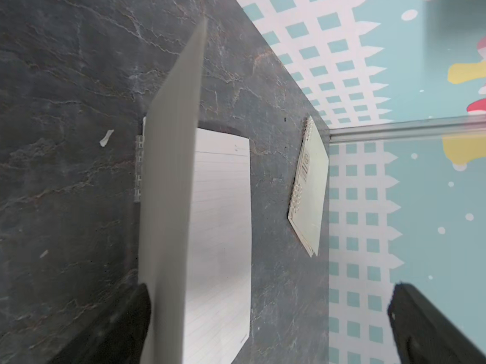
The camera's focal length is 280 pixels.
Horizontal move in the image needed to bring the lined page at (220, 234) to the notebook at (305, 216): right.
the depth move for the lined page to reach the notebook, relative to the camera, is farther
